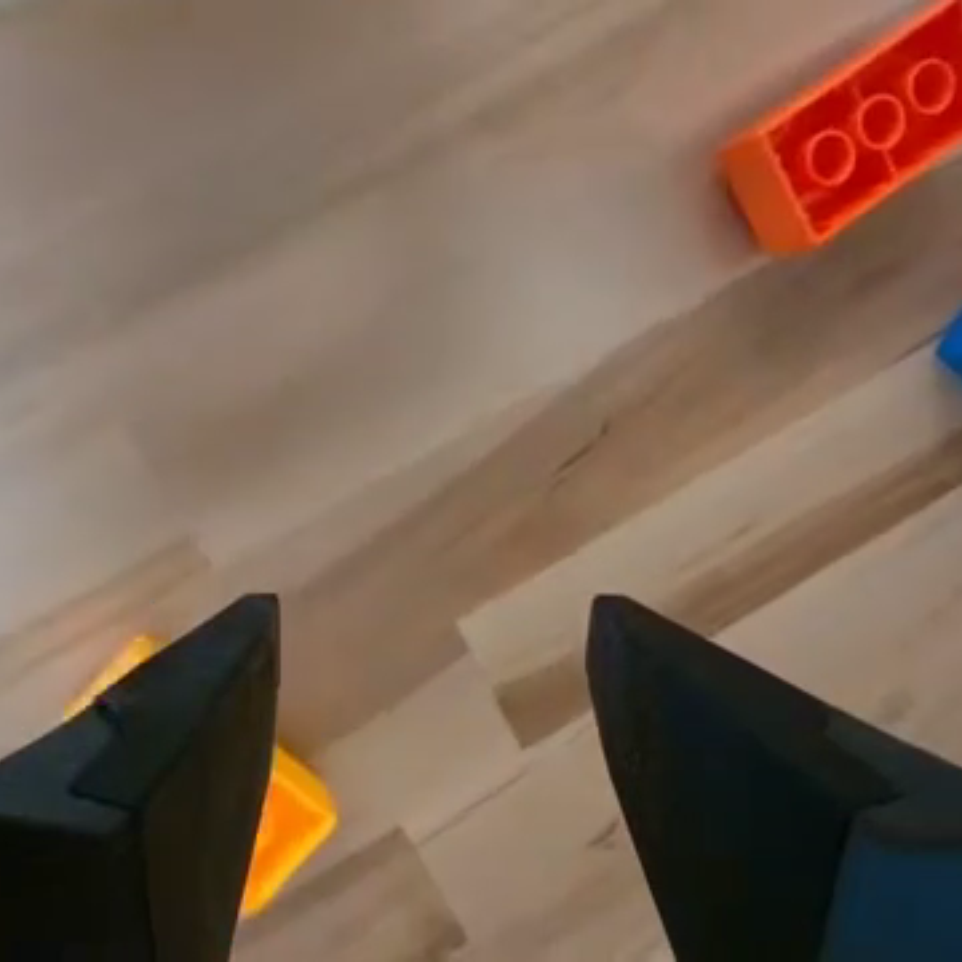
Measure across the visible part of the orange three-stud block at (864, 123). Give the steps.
Physical span ~ 3.2 cm
Opposite edges: (833, 76), (903, 183)
Span in the image = sqrt((903 - 833)**2 + (183 - 76)**2) = 128 px
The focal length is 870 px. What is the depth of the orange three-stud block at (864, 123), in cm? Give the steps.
Depth = focal length * physical span / span in the image = 870 * 3.2 / 128 = 21.8 cm
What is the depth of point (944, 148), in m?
0.214
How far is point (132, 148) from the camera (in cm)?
20.1
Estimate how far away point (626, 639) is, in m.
0.093
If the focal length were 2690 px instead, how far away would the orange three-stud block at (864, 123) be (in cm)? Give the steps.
Depth = focal length * physical span / span in the image = 2690 * 3.2 / 128 = 67.2 cm
